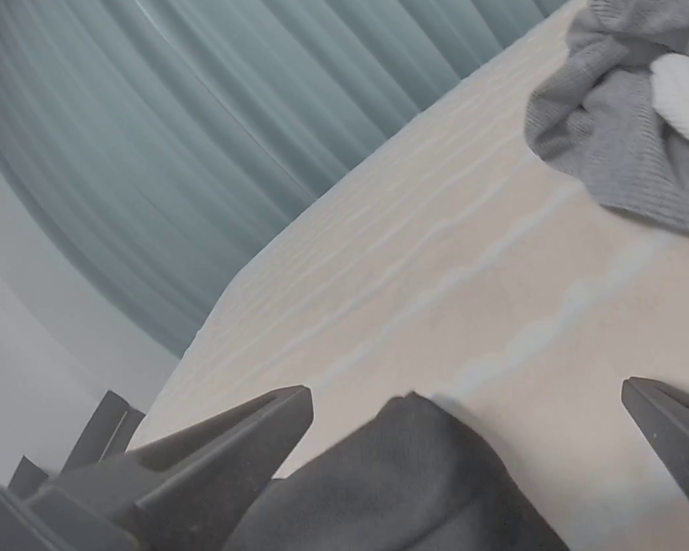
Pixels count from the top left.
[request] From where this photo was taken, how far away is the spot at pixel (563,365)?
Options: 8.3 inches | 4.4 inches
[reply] 4.4 inches
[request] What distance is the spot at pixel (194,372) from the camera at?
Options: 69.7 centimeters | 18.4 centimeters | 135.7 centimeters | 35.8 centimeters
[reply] 69.7 centimeters
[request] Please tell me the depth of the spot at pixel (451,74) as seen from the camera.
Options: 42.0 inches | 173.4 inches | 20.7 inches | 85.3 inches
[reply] 42.0 inches
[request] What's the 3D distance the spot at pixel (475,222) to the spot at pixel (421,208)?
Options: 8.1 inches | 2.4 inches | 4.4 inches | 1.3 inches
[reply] 4.4 inches
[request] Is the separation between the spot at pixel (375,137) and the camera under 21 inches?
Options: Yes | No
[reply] No
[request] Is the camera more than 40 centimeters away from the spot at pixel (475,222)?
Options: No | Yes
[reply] No
